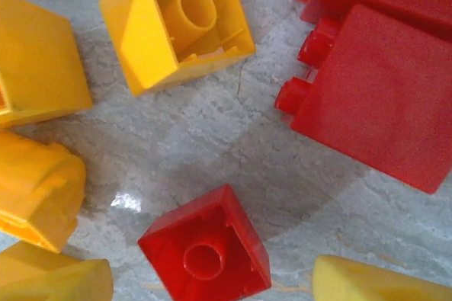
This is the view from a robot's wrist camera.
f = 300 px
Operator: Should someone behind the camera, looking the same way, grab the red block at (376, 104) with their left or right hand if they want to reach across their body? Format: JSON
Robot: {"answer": "left"}
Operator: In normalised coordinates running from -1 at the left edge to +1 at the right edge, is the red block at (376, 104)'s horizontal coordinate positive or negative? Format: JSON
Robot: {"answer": "positive"}
